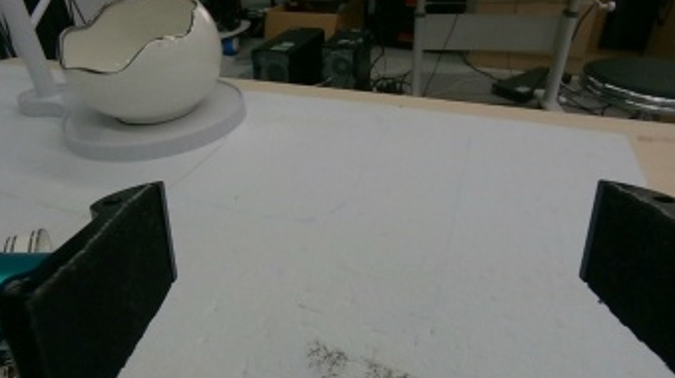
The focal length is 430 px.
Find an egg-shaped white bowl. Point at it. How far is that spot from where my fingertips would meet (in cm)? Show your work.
Where the fingertips would meet: at (364, 205), depth ≈ 11.2 cm
Egg-shaped white bowl: at (142, 56), depth ≈ 32.9 cm
Ahead = object depth − fingertip depth = 32.9 − 11.2 = 21.7 cm
Right of the fingertips ≈ -15.2 cm
Down from the fingertips ≈ -10.1 cm
Distance = √(ahead² + right² + down²) = √(21.7² + (-15.2)² + (-10.1)²) = 28.4 cm
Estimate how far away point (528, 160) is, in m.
0.34
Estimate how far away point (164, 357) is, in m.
0.20
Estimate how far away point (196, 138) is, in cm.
36.8
